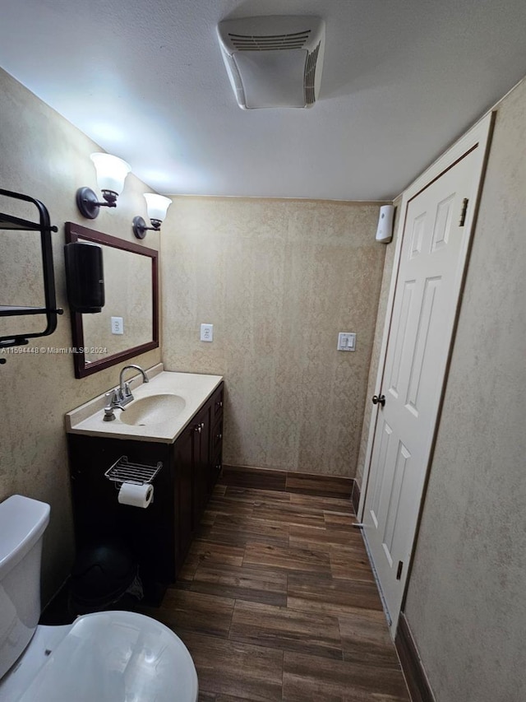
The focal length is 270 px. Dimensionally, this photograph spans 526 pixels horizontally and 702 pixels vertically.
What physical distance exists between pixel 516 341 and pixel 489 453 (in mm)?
353

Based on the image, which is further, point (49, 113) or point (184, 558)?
point (184, 558)

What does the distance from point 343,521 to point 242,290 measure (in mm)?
1877

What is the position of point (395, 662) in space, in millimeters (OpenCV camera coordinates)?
(597, 1398, 1231)

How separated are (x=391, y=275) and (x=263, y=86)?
128 centimetres

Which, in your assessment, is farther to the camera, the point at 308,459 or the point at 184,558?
the point at 308,459

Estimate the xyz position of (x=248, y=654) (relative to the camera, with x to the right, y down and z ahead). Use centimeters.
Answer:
(-6, 136, 123)

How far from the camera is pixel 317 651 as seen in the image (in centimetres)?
126

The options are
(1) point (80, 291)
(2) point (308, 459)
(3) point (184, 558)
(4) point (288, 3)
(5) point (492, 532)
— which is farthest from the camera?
(2) point (308, 459)

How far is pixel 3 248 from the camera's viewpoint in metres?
0.98

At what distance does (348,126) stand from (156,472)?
5.67 ft

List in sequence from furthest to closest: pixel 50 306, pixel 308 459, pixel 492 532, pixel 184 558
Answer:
pixel 308 459 > pixel 184 558 > pixel 50 306 > pixel 492 532

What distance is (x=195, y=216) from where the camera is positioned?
6.73 feet

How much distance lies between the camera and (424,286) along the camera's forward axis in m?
1.35

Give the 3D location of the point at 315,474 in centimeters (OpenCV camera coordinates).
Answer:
(45, 106, 235)

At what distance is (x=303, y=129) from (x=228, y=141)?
0.35 metres

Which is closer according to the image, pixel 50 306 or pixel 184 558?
pixel 50 306

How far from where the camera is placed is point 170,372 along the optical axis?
7.46 feet

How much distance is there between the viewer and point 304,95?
35.8 inches

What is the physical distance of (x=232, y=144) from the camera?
4.25ft

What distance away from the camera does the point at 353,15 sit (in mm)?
679

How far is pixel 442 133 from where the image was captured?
3.74 ft

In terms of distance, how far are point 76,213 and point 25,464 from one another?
1.13 metres
